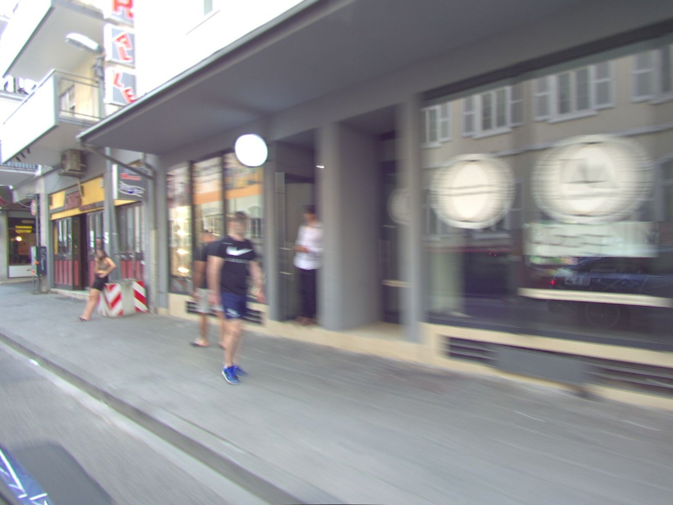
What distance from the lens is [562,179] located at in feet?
13.0

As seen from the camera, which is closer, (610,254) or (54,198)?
(610,254)

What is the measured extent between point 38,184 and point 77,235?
13.5ft

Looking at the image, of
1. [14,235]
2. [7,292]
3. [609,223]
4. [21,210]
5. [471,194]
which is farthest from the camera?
[14,235]

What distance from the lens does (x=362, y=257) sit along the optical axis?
20.3 feet

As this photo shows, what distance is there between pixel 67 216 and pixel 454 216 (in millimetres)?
14169

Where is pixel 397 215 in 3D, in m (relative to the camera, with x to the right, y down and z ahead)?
(0.92, -0.54, 6.31)

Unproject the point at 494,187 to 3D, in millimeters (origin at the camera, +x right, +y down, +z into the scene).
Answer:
(1655, -655, 4386)

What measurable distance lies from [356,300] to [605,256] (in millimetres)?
3222

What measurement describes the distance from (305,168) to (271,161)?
72cm

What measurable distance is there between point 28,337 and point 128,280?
3.46 metres

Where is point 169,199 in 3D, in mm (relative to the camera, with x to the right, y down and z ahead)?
(-3662, -1136, 9205)

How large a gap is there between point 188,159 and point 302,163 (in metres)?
2.77

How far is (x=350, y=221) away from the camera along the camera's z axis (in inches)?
236

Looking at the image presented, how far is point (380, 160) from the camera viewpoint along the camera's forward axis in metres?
6.65

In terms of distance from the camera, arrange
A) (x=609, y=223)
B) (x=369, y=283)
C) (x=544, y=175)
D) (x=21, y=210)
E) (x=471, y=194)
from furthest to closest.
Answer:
(x=21, y=210) → (x=369, y=283) → (x=471, y=194) → (x=544, y=175) → (x=609, y=223)

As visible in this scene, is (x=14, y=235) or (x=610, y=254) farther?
(x=14, y=235)

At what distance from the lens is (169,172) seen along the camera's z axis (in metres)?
9.11

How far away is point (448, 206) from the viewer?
4.73 meters

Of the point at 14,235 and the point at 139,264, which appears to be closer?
the point at 139,264

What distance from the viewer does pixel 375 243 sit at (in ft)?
21.0

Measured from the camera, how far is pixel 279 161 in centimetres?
686

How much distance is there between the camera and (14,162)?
546 inches
